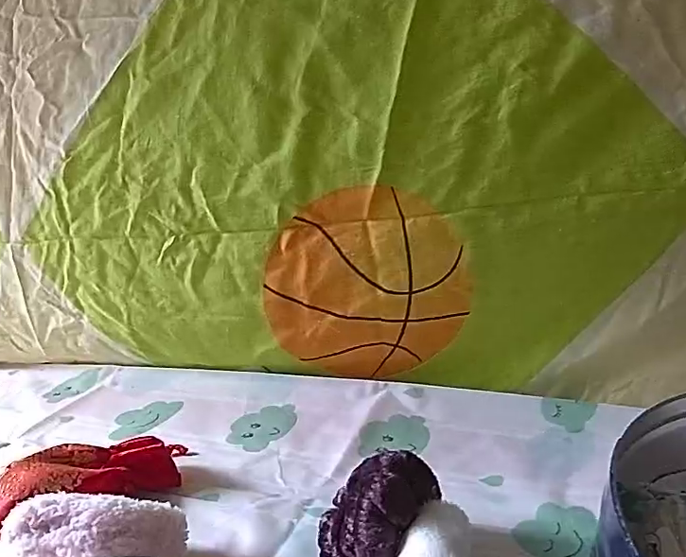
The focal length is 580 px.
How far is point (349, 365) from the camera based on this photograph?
1.421 feet

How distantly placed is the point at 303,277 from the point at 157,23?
21.8 cm

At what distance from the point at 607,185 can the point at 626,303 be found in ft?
0.275

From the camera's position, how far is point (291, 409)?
1.349 feet

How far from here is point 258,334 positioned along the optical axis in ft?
1.434

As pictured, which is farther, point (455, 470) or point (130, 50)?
point (130, 50)

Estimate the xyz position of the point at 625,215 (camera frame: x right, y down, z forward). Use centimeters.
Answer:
(17.8, -4.9, 34.0)

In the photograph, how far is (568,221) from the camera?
350 mm

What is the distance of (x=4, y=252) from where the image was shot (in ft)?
1.567

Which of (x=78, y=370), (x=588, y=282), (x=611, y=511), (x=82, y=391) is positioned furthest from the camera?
(x=78, y=370)

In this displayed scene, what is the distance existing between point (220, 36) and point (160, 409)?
0.924 ft

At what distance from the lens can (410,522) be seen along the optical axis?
22.1 centimetres

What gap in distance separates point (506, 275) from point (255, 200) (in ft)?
0.574

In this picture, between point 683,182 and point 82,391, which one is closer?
point 683,182

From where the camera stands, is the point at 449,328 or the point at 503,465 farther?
the point at 449,328

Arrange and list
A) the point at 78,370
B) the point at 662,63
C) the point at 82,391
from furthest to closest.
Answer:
the point at 78,370
the point at 82,391
the point at 662,63

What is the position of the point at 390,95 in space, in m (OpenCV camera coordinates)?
(0.030, -0.117, 0.353)

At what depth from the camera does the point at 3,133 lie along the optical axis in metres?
0.443

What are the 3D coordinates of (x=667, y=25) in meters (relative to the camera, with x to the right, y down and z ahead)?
(0.196, -0.169, 0.294)

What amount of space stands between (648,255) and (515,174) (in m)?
0.104

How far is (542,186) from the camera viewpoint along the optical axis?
34.6cm

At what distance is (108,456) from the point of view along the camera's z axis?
0.299 metres

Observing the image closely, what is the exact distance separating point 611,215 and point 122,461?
330 mm
